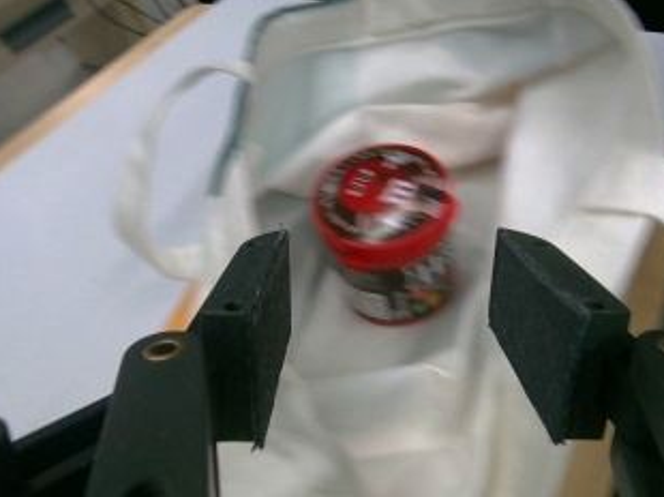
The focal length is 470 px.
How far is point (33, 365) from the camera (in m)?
0.282
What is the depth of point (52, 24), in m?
1.286
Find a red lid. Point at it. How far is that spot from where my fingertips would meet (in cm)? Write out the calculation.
Where the fingertips would meet: at (384, 270), depth ≈ 11.4 cm
Red lid: at (384, 202), depth ≈ 20.5 cm
Ahead = object depth − fingertip depth = 20.5 − 11.4 = 9.1 cm
Right of the fingertips ≈ 0.8 cm
Down from the fingertips ≈ -2.4 cm
Distance = √(ahead² + right² + down²) = √(9.1² + 0.8² + (-2.4)²) = 9.4 cm
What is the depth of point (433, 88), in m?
0.275
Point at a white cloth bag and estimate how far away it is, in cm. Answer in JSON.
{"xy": [491, 73], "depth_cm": 26.3}
